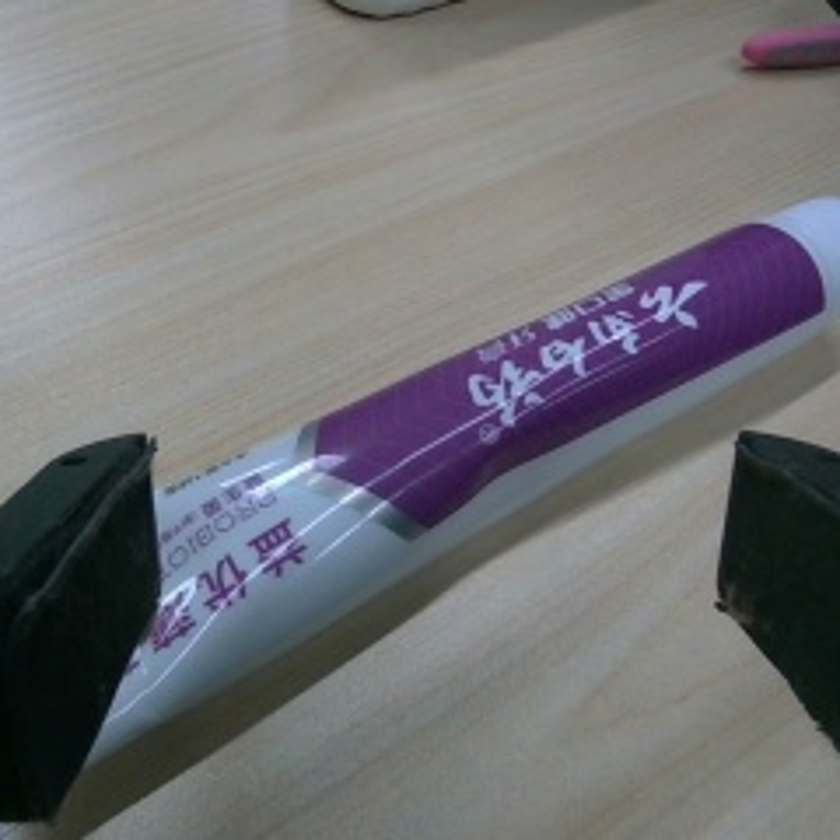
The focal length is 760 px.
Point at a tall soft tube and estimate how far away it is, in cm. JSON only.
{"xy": [313, 519], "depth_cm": 12.5}
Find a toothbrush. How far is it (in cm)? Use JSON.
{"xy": [831, 43], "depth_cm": 25.9}
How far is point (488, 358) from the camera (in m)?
0.14
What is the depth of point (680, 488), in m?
0.15
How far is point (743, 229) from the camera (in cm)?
16.5
